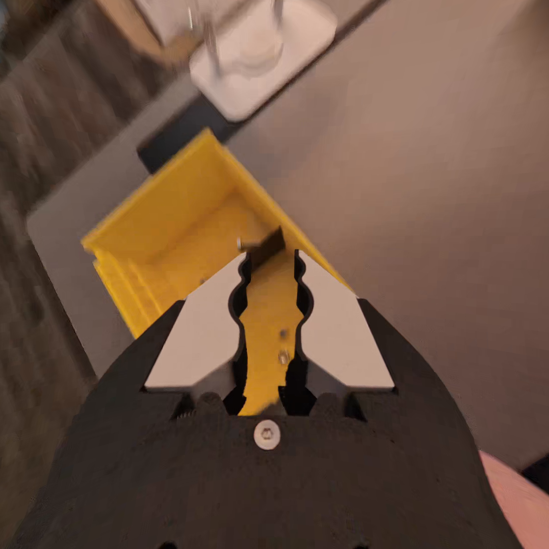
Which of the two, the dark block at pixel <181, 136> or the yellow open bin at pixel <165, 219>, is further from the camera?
dark block
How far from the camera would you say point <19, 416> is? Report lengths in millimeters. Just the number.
1310
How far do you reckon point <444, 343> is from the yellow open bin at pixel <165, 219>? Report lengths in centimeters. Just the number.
40.3
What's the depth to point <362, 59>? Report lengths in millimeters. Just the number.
354
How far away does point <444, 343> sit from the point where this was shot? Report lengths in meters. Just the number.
0.281
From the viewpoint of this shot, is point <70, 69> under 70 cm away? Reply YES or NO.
NO
